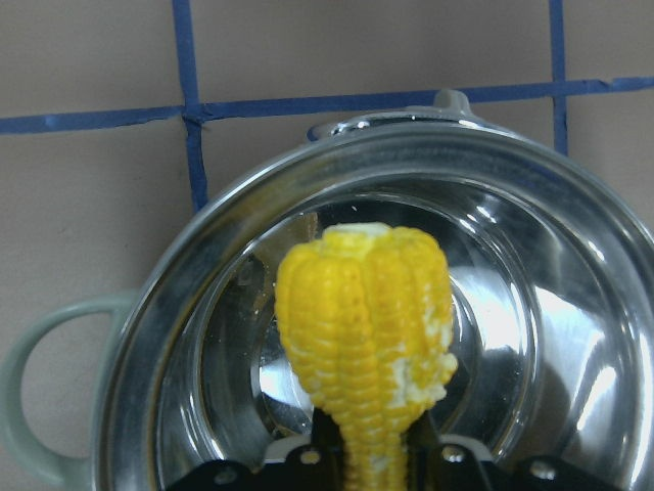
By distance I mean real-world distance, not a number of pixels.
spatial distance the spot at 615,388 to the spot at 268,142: 9 inches
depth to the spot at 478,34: 12 inches
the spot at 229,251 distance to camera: 6 inches
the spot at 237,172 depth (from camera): 11 inches
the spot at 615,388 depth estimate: 9 inches
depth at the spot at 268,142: 11 inches
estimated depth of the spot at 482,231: 10 inches
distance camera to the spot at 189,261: 6 inches
